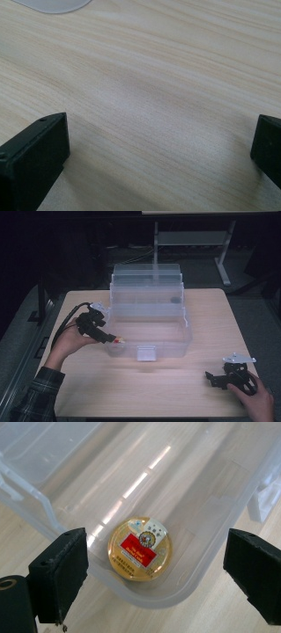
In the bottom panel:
[INFO] camera depth of the red label at <140, 548>: 20.2 cm
[INFO] point <59, 614> camera range: 6.7 cm
[INFO] more distant of point <88, 624> / point <115, 460>: point <115, 460>
[INFO] camera-to-point <145, 509> distance: 24.3 cm
